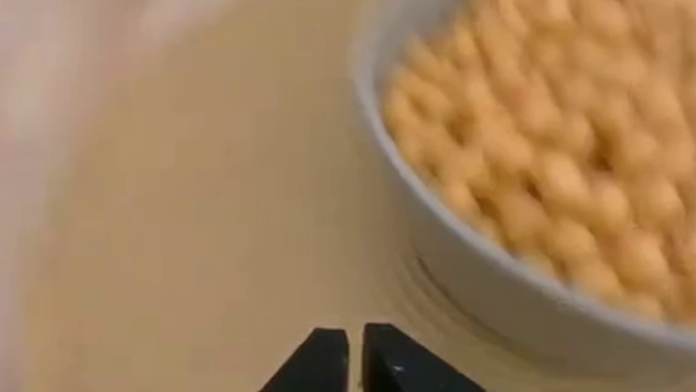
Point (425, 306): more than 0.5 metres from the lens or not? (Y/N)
N

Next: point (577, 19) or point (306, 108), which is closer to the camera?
point (577, 19)

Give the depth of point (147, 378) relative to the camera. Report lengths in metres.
0.174 metres

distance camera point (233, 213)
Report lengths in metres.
0.218 metres

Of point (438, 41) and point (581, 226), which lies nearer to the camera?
point (581, 226)

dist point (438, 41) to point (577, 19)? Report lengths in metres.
0.042 metres

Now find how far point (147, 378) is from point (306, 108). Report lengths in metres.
0.132 metres

